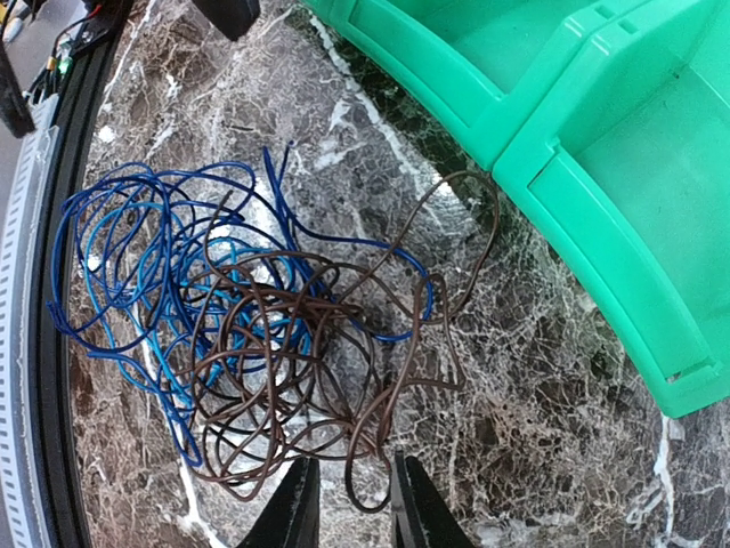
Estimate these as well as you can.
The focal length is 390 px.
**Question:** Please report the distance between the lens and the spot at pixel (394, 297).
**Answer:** 168 mm

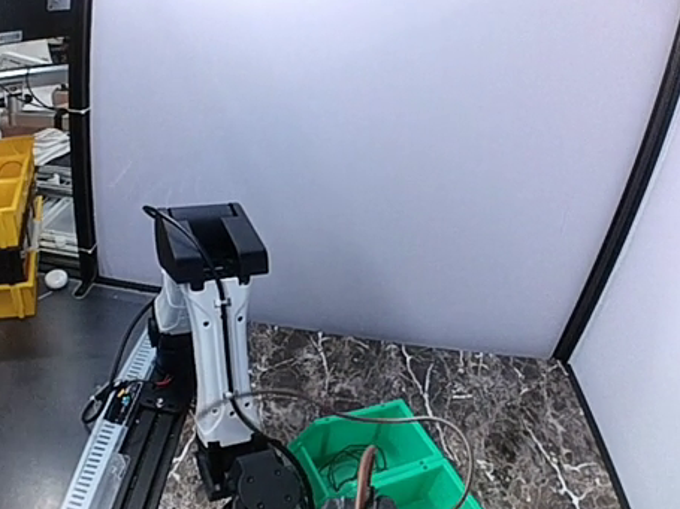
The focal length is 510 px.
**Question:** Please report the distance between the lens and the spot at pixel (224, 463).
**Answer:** 490 mm

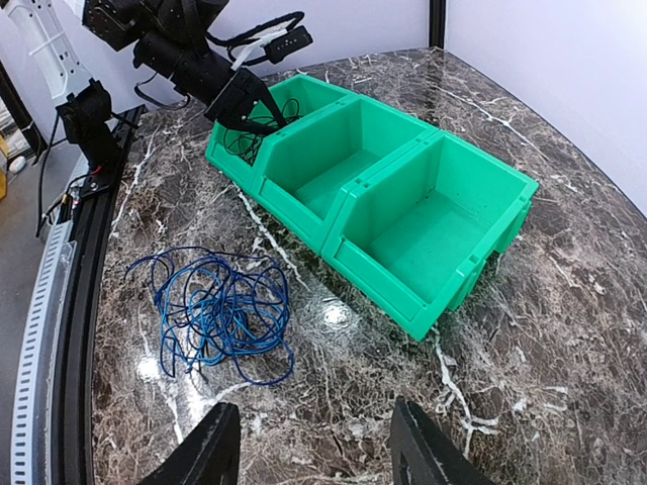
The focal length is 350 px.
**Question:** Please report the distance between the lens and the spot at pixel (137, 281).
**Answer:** 359 mm

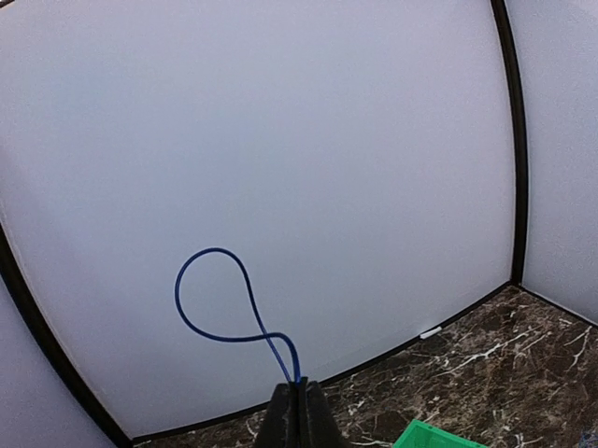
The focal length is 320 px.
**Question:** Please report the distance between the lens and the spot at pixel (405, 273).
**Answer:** 692 mm

